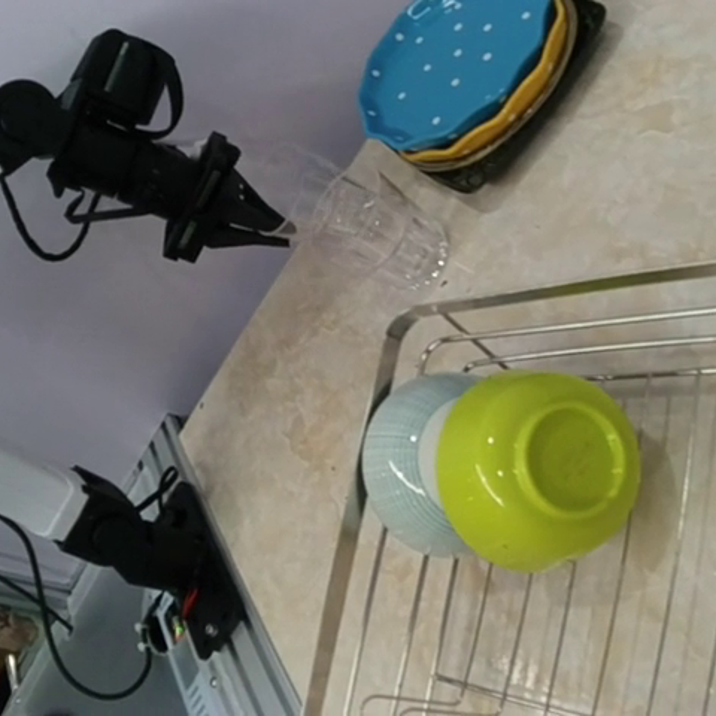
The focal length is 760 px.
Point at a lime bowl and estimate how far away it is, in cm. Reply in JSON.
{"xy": [539, 455], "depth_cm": 36.4}
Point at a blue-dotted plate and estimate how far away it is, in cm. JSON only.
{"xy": [449, 60], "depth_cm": 62.6}
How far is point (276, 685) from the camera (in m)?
0.58
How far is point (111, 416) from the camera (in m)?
0.84
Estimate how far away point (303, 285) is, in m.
0.77
